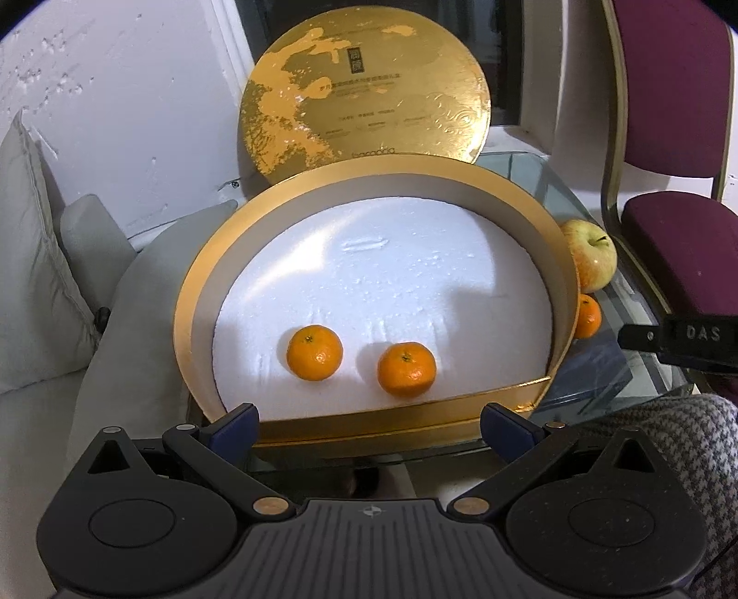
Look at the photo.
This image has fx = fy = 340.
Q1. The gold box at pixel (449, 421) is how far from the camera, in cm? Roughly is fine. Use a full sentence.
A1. Along the camera's viewing axis, the gold box at pixel (449, 421) is 22 cm out.

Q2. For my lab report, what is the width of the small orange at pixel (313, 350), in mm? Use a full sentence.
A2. For the small orange at pixel (313, 350), the width is 45 mm.

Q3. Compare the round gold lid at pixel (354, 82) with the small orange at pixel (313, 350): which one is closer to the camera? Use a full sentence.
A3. Between the round gold lid at pixel (354, 82) and the small orange at pixel (313, 350), the one more in the foreground is the small orange.

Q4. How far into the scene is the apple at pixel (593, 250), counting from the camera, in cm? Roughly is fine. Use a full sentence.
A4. From the lens, the apple at pixel (593, 250) is about 28 cm away.

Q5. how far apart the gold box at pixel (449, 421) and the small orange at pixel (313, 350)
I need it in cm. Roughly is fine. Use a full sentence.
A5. The small orange at pixel (313, 350) lies at a distance from the gold box at pixel (449, 421) of about 12 cm.

